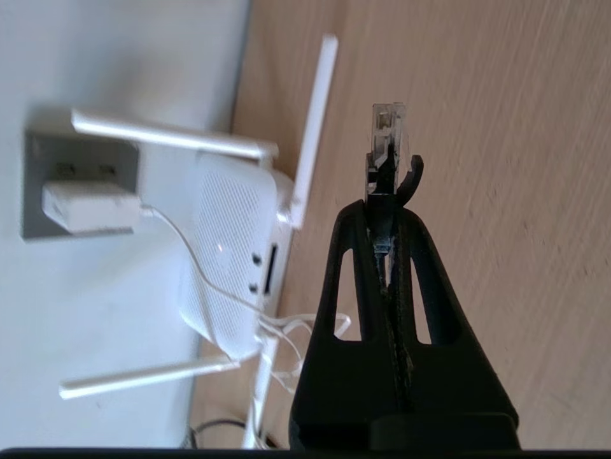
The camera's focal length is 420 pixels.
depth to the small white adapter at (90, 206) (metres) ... 0.327
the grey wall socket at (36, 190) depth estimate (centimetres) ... 32.5
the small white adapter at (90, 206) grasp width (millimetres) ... 44
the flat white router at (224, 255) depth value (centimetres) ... 42.2
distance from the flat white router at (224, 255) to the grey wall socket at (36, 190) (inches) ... 6.5
